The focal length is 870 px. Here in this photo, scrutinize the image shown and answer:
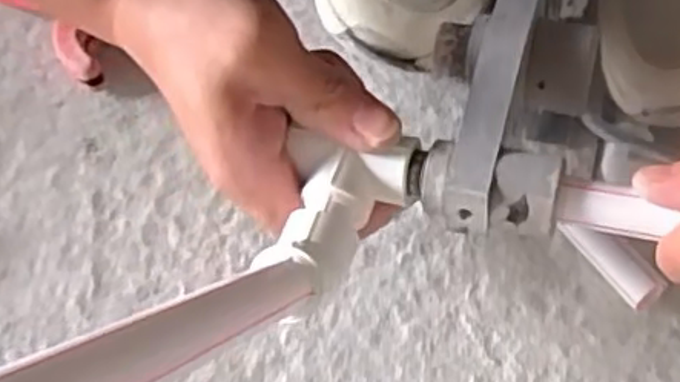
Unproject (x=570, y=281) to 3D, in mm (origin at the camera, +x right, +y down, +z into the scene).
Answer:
(113, 44, 414)

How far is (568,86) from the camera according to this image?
39.1 cm

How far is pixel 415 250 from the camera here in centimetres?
43.6

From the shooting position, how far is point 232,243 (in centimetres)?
45.4

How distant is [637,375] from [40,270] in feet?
0.96

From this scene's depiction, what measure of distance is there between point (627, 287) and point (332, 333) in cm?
14.2

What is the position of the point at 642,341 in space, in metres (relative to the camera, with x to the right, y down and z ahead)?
(0.142, 0.070, 0.388)

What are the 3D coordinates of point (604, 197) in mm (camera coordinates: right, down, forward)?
(106, 2, 340)

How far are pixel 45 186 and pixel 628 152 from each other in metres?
0.30

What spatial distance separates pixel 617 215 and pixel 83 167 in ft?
0.95

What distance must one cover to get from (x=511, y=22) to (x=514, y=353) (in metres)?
0.15

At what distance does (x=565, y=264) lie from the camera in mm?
420

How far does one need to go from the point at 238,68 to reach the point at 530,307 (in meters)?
0.17

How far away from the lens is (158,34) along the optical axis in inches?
14.48

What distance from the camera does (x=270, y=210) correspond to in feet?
1.20

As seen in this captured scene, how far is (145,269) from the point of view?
45.2 cm

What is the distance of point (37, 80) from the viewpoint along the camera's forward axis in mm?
531

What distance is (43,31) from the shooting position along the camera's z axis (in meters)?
0.56
